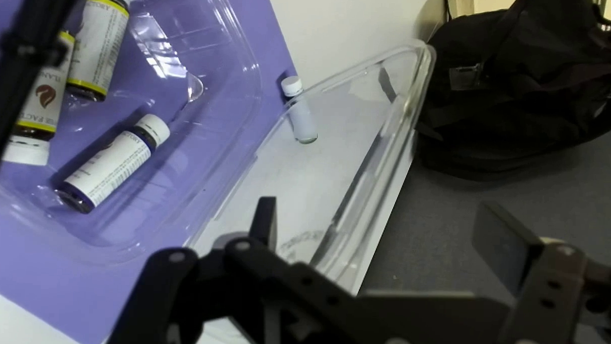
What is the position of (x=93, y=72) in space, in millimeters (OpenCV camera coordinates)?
(-128, -60, 224)

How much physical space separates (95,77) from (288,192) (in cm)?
25.9

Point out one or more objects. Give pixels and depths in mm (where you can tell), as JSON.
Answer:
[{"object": "grey partition", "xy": [444, 218], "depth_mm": 717}, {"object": "clear container", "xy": [221, 107]}, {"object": "lid", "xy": [332, 174], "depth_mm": 529}]

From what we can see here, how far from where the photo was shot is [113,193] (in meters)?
0.264

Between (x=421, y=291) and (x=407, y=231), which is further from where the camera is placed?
(x=407, y=231)

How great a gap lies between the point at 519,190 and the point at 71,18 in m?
0.740

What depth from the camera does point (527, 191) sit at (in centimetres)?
69.7

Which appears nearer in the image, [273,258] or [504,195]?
[273,258]

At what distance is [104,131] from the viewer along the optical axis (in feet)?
0.845

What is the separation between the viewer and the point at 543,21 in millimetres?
682

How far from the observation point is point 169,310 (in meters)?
0.087

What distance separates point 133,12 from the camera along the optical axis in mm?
267

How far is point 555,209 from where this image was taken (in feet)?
2.160

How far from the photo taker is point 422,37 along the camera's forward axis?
2.681 ft

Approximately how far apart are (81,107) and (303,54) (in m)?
0.269

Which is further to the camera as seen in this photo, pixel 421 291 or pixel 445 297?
pixel 421 291

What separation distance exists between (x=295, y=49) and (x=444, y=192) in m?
0.474

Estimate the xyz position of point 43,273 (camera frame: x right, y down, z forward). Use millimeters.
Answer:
(-164, 63, 233)
